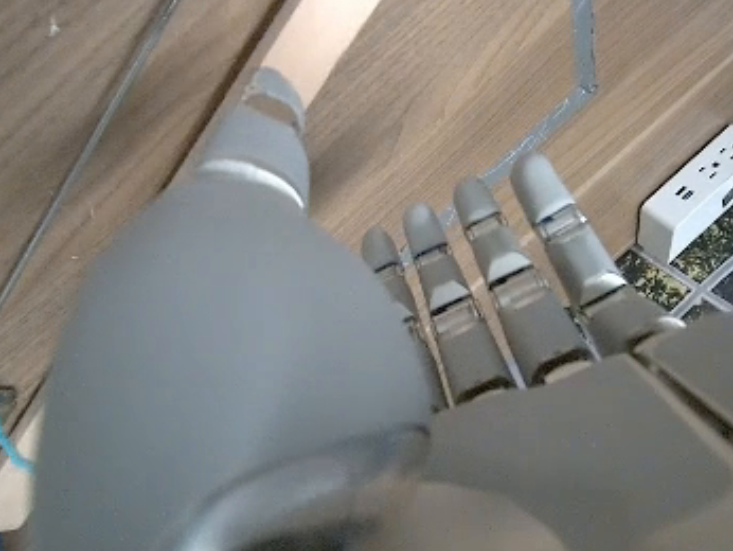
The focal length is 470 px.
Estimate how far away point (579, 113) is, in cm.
37.1
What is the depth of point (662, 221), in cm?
50.8
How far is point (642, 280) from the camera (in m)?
0.57
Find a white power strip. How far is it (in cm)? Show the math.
Pixel: (721, 172)
Endpoints: (682, 170), (721, 212)
Size in the image = sqrt((721 - 682)**2 + (212 - 170)**2) = 57 px
Actual size ~ 6.3 cm
Depth = focal length * actual size / size in the image = 470 * 6.3 / 57 = 51.9 cm
